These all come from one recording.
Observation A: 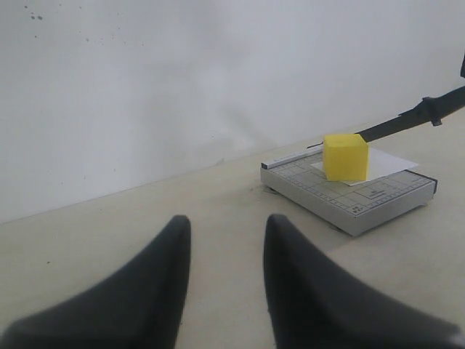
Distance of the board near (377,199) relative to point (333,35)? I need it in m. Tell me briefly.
0.445 m
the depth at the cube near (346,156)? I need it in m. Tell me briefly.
Looks like 0.571 m.
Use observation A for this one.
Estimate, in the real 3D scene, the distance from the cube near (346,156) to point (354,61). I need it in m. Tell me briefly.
roughly 0.396 m
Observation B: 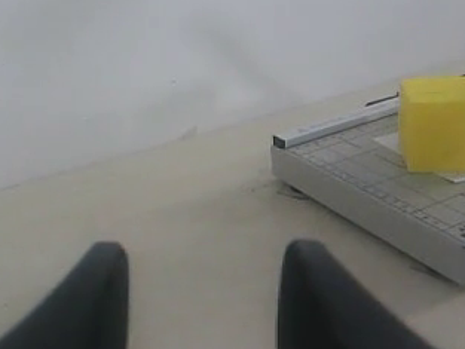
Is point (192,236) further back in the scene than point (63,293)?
yep
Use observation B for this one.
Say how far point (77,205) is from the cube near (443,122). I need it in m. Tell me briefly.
Somewhere around 0.324 m.
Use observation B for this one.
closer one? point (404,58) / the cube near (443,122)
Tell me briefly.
the cube near (443,122)
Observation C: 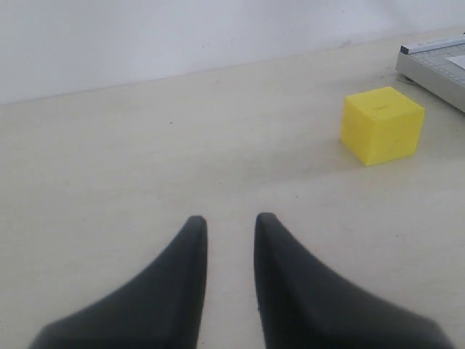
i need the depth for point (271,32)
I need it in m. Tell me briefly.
Estimated at 0.644 m.
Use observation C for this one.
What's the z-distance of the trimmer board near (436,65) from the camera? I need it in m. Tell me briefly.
Roughly 0.512 m.
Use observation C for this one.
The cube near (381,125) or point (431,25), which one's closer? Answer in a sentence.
Pretty sure it's the cube near (381,125).
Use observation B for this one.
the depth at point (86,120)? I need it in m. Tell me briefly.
0.711 m from the camera.
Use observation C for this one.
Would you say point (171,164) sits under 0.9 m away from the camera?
yep
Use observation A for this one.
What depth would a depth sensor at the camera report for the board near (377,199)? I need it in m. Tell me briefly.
0.523 m.
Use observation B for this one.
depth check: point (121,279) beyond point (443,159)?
nope
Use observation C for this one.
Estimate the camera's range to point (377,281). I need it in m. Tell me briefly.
0.287 m from the camera.
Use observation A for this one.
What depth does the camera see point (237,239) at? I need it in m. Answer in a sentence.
The camera is 0.515 m from point (237,239).
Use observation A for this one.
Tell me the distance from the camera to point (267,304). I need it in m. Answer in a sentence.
I'd say 0.393 m.
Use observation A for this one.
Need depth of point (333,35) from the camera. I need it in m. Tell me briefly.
0.813 m from the camera.
